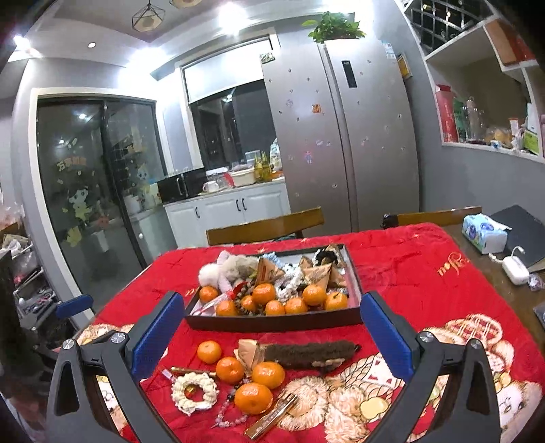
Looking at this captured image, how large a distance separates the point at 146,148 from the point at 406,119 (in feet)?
7.93

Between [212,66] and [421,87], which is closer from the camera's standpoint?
[421,87]

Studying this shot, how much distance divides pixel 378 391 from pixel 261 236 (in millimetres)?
756

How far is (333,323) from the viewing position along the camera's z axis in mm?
290

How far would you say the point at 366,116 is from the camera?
101.8 cm

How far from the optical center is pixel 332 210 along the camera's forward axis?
50.98 inches

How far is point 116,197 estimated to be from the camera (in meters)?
1.50

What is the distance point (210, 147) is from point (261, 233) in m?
1.71

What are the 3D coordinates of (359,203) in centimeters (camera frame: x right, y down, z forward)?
(55.0, -17.8, 123.6)

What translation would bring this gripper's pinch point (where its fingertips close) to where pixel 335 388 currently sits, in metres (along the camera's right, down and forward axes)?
(0.076, 0.154, 0.065)

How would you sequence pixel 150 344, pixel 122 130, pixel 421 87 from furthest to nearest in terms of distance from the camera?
pixel 122 130, pixel 421 87, pixel 150 344

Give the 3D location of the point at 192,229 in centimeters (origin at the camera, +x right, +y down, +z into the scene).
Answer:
(-79.8, -2.4, 202.4)

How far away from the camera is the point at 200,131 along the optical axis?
2.09 m

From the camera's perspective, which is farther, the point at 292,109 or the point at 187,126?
the point at 187,126

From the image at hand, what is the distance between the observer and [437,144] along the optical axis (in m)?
0.83

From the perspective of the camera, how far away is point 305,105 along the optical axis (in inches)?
42.36

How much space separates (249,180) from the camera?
1.82m

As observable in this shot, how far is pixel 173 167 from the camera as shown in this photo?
219.4 centimetres

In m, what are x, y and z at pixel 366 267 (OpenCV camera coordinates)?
(0.202, 0.077, 0.414)

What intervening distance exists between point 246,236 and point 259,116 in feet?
5.16

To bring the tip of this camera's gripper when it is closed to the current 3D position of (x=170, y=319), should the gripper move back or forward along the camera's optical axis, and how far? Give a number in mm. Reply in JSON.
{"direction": "back", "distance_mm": 39}

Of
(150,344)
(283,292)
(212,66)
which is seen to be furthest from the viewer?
(212,66)

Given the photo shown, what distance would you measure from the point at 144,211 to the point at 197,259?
168.0 cm

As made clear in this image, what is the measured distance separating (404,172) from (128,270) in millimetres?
2340

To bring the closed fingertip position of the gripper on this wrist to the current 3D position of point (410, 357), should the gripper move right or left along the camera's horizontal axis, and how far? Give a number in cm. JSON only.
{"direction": "right", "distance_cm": 5.1}

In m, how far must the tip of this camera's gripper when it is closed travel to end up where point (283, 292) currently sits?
0.23

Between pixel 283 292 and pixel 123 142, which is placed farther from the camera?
pixel 123 142
